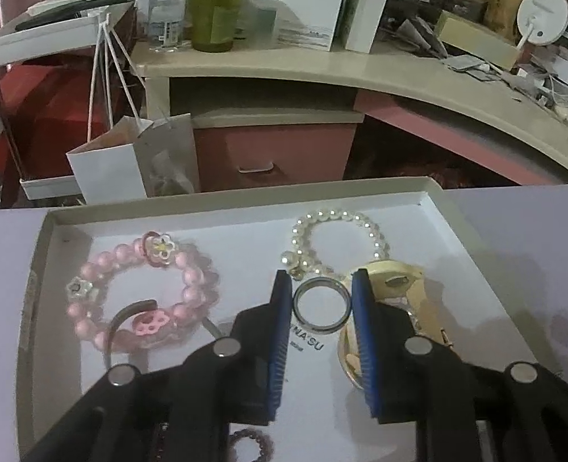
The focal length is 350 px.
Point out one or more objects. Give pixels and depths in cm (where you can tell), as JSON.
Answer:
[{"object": "shallow beige cardboard tray", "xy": [36, 282], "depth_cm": 16.9}, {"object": "thin silver metal ring", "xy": [322, 306]}, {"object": "pink beaded bracelet", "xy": [196, 280]}]

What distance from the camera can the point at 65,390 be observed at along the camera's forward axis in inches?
5.87

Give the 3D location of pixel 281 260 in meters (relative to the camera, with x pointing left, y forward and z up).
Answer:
(0.002, 0.230, -0.019)

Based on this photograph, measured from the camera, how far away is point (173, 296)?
0.20 metres

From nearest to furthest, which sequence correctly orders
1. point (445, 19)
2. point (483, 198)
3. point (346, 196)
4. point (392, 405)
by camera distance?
point (392, 405) → point (346, 196) → point (483, 198) → point (445, 19)

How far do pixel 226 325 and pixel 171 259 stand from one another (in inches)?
2.10

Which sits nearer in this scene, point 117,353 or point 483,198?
point 117,353

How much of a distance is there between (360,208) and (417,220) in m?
0.05

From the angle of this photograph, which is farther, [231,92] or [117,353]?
[231,92]

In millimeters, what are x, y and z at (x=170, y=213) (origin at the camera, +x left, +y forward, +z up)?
(78, 230, 10)

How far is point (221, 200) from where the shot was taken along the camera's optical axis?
237 mm

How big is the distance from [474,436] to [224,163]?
1.977ft

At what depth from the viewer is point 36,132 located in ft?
1.43

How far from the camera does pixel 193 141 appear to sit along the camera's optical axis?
0.52 m

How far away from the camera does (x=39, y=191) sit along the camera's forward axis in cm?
49.4

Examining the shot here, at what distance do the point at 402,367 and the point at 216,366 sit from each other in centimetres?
4.2

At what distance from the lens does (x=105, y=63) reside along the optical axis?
1.281ft

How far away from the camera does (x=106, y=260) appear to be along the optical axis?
20.2cm
